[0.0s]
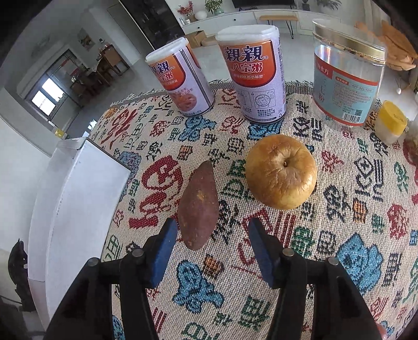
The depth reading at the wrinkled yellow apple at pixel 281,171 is 10.8 cm.
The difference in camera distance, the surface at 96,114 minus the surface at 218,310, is 192.1 cm.
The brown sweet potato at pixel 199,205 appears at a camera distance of 15.2 cm.
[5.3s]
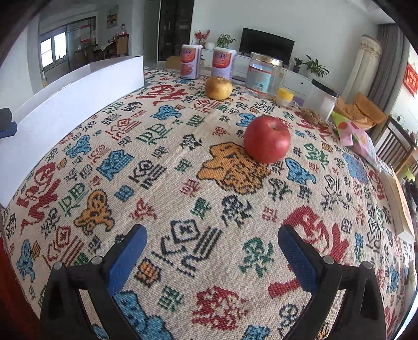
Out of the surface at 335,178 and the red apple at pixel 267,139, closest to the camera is the red apple at pixel 267,139.
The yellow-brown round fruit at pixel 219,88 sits 30.8 cm from the camera.
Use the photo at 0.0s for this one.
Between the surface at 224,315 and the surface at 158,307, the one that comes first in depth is the surface at 224,315.
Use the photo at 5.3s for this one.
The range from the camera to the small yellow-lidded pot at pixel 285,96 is 35.2 cm.
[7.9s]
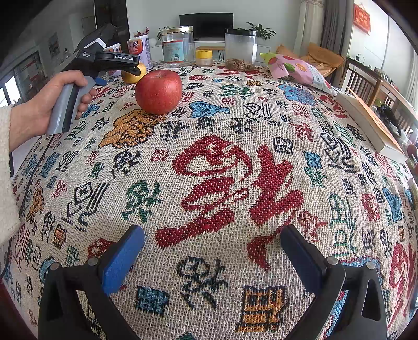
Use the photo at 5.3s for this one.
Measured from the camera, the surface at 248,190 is 18.6 cm away.
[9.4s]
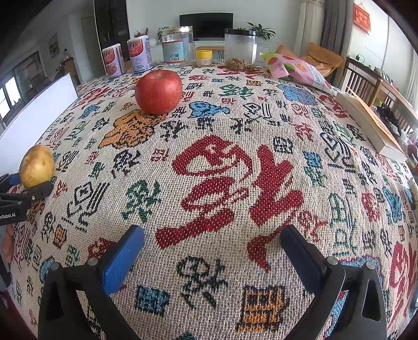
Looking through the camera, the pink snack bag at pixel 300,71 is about 26.7 cm away.
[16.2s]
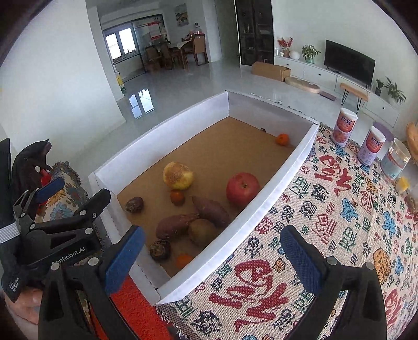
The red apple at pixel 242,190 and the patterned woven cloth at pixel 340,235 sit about 23.6 cm from each other.
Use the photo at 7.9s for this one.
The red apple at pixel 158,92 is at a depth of 16.4 cm.
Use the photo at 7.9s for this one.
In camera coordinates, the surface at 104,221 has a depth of 11.1 cm.
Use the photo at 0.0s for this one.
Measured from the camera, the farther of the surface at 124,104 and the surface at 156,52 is the surface at 124,104.
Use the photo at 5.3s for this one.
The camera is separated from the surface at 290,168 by 22.0 cm.
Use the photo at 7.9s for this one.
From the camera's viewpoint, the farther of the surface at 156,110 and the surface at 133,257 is the surface at 156,110.
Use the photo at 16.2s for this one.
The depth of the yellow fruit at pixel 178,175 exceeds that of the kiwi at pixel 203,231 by 7.0 cm.
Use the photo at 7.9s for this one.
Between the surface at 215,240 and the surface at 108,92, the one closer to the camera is the surface at 215,240.
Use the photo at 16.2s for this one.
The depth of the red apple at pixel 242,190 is 27.8 cm.
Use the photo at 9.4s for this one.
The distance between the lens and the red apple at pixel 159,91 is 16.5 cm.
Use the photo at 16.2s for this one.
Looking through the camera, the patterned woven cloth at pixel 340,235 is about 23.9 cm away.
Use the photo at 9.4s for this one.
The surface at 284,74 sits 27.8 cm from the camera.
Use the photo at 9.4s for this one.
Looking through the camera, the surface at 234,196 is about 12.6 cm away.
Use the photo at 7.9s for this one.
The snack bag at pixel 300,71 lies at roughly 26.7 cm from the camera.
